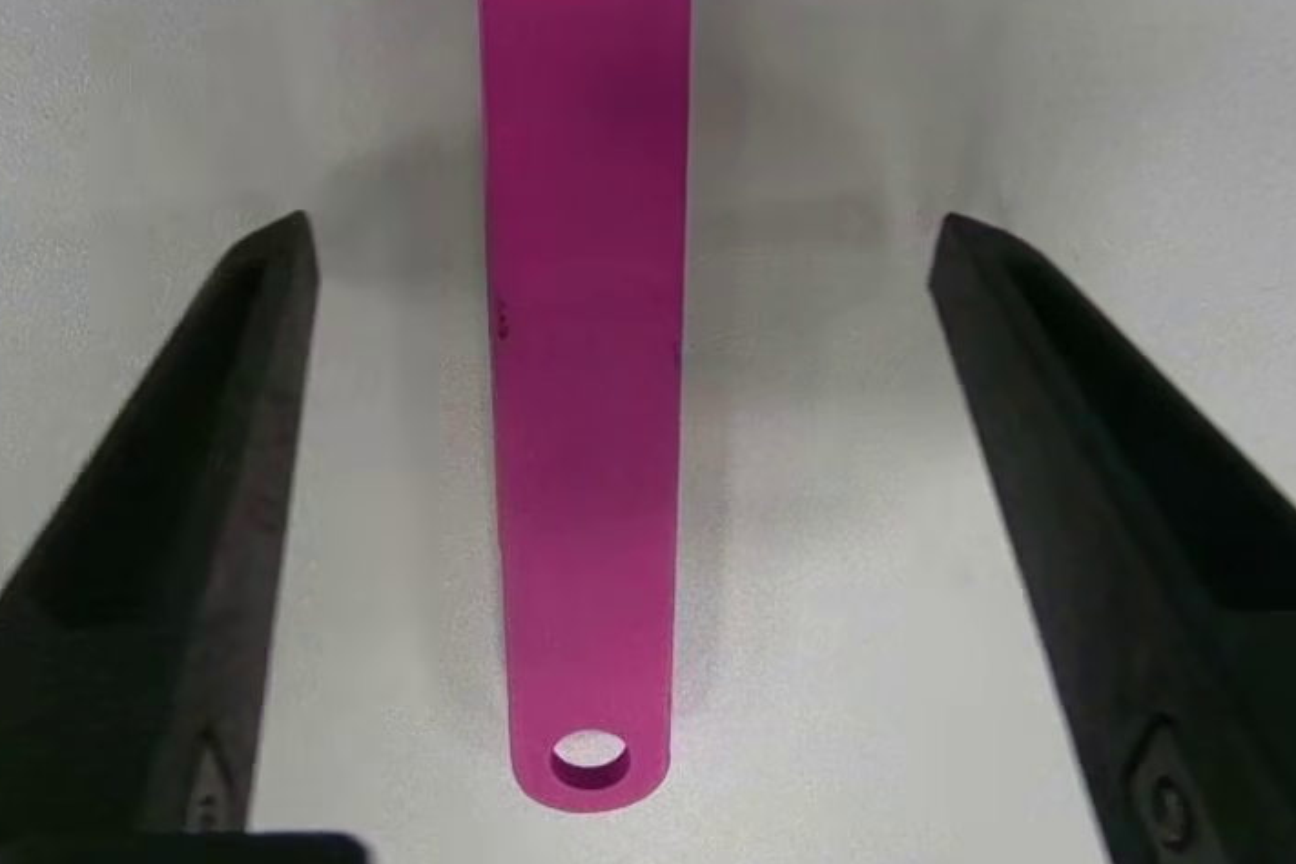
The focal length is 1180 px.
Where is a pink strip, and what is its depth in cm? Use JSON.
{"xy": [584, 256], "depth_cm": 11.9}
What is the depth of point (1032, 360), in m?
0.099
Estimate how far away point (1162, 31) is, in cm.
12.2
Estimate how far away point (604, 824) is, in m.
0.163
